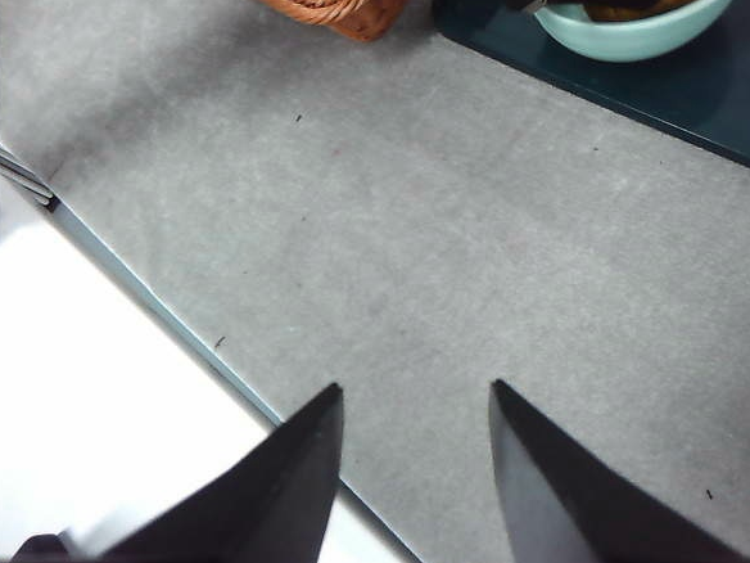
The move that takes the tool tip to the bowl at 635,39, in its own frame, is eleven centimetres right, seven centimetres up and twenty centimetres forward.
